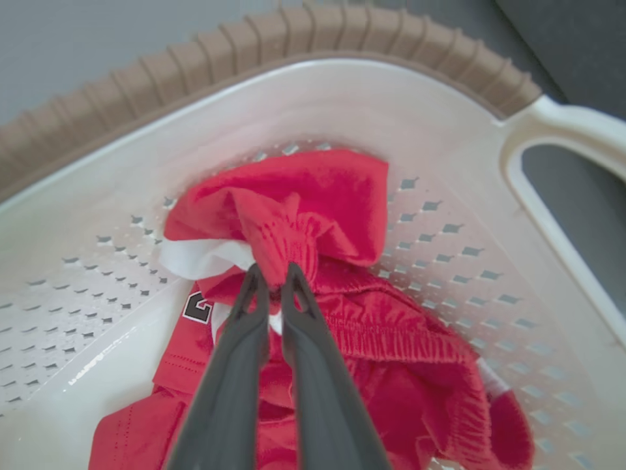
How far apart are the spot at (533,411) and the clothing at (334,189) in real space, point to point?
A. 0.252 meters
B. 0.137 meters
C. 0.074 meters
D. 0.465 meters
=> B
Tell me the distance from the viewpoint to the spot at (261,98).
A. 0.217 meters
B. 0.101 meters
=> B
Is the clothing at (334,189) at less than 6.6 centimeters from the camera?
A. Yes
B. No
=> B
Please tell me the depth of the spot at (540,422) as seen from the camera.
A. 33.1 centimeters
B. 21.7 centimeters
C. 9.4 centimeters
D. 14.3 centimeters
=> D
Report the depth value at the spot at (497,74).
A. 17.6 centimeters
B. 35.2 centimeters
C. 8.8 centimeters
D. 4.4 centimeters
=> C
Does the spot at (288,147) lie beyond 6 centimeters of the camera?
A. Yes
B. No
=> A
